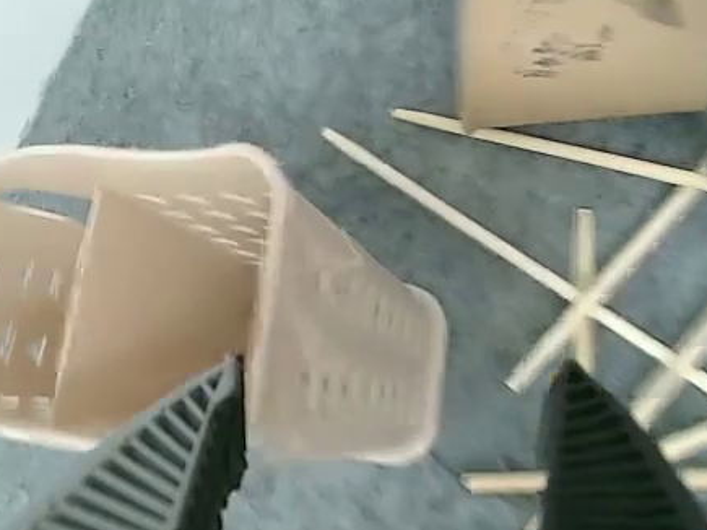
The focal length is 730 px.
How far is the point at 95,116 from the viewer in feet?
1.253

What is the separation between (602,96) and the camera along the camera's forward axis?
0.875 feet

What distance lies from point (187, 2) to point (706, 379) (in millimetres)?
292

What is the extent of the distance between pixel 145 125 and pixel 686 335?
0.263 m

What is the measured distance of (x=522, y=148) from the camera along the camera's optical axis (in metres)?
0.296

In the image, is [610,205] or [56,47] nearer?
[610,205]

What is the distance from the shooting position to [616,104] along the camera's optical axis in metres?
0.269

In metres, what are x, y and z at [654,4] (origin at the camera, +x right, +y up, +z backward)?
(0.097, 0.084, -0.241)

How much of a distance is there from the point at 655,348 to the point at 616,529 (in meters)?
0.198

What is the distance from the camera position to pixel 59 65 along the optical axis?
0.400m

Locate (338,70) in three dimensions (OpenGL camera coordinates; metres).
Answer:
(-0.007, 0.089, -0.333)

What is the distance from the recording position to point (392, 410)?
0.800 ft

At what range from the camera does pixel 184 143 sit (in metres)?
0.357

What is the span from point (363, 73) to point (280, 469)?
6.96 inches

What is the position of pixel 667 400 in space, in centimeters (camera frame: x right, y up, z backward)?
(10.9, -4.7, -26.4)

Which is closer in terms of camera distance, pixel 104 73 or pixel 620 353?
pixel 620 353

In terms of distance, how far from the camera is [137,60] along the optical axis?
378 millimetres

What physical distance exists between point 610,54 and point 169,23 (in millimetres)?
225

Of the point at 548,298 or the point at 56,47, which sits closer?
the point at 548,298

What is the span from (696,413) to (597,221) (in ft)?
0.246

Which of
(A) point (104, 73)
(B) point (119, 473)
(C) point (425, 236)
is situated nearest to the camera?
(B) point (119, 473)

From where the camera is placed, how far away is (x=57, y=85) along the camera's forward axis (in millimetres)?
396

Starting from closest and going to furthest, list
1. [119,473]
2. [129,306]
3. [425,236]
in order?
[119,473] < [129,306] < [425,236]
